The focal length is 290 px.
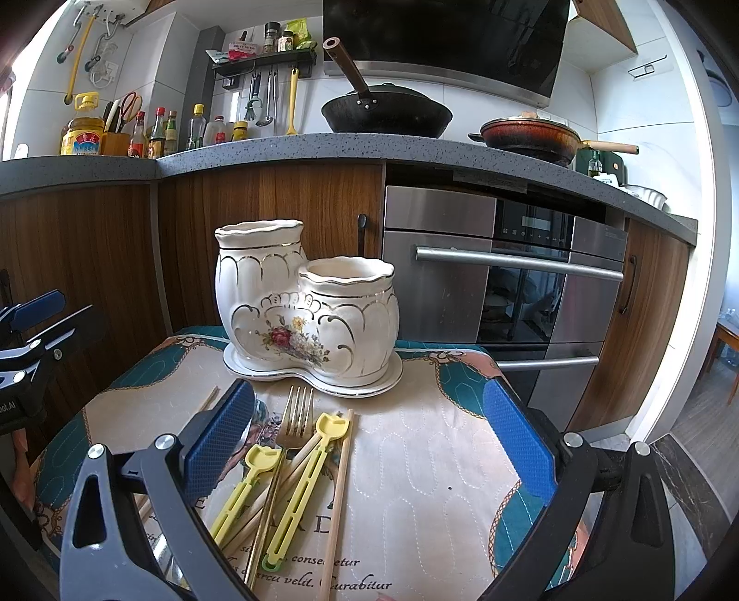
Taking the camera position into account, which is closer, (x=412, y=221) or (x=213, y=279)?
(x=412, y=221)

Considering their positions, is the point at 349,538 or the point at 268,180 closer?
the point at 349,538

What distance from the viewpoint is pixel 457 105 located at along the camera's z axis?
859mm

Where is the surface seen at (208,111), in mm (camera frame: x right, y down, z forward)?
(-645, -784, 834)

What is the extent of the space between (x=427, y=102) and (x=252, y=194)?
18.24 inches

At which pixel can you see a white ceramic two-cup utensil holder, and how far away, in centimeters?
(305, 315), 22.3 centimeters

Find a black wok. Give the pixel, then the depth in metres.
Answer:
(388,111), 0.557 metres

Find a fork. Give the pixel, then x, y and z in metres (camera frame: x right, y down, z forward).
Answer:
[291, 426], at (-0.062, 0.102, 0.216)

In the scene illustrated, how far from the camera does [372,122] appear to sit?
0.590 m

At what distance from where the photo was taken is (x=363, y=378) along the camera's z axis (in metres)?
0.241

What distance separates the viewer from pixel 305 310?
0.730ft

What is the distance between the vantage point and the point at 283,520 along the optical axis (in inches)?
5.01

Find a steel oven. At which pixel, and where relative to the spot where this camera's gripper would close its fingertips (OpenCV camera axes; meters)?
(504, 278), offset (0.264, -0.085, 0.370)

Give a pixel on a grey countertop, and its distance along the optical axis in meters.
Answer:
(277, 148), 0.403 meters

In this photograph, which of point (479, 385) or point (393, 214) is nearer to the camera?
point (479, 385)

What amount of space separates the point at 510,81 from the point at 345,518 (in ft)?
4.220

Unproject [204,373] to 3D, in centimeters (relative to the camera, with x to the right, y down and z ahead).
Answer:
(-17.8, 7.7, 27.1)

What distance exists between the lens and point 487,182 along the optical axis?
0.543 metres

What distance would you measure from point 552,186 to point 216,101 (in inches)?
48.12

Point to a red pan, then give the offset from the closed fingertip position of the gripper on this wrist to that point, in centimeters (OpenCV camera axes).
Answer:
(531, 134), offset (44.0, -48.4, 43.4)

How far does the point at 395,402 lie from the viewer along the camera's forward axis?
9.86 inches

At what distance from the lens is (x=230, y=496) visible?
135mm

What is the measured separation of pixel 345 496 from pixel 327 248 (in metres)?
0.403
